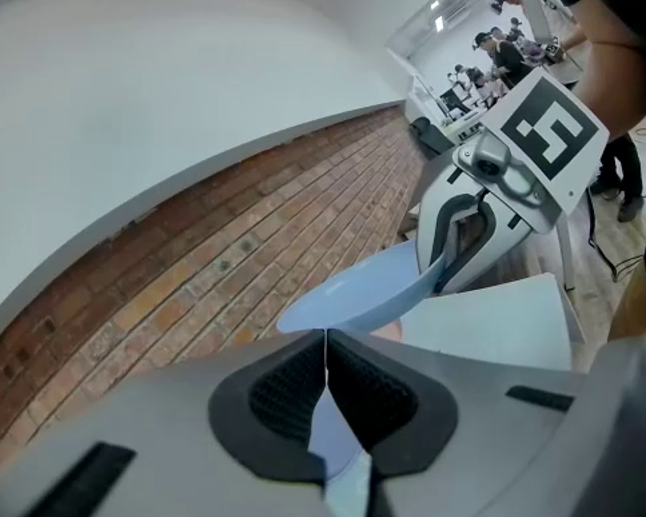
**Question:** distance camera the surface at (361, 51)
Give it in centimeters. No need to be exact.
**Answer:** 164 centimeters.

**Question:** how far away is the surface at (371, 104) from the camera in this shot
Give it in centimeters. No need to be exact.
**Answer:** 119 centimeters.

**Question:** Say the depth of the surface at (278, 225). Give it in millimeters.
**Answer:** 703 millimeters.

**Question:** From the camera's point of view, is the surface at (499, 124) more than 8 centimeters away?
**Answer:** Yep.

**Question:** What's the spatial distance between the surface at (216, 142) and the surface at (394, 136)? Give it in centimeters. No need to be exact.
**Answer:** 173 centimeters.

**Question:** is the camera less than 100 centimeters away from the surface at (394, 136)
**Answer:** Nope.

